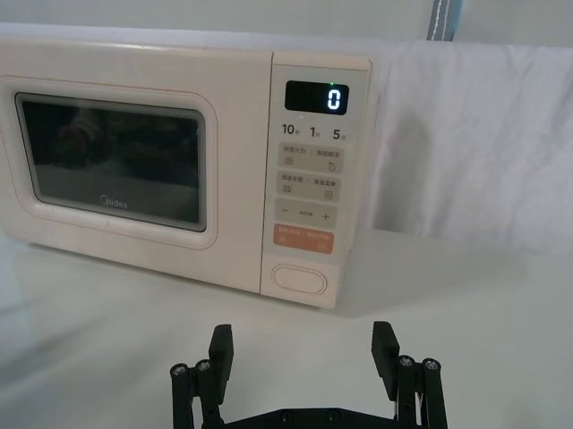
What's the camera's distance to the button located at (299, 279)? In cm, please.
36.1
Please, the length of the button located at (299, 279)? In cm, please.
5.6
